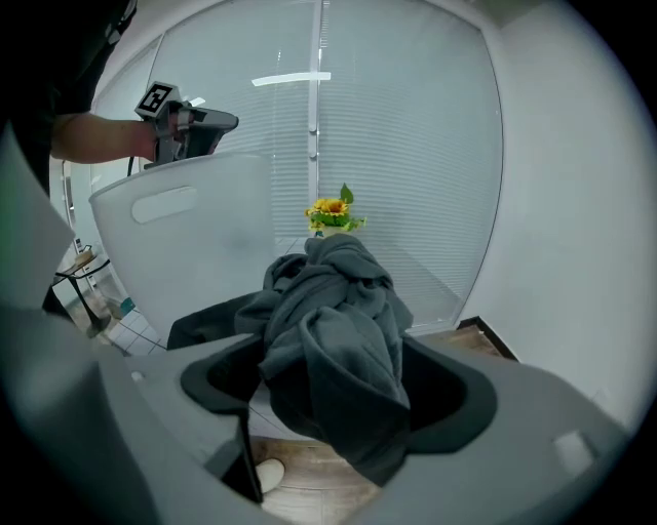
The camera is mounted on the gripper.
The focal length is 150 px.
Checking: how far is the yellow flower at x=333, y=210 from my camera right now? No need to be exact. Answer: About 20 inches.
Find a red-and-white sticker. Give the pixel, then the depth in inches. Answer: There isn't a red-and-white sticker in this view.
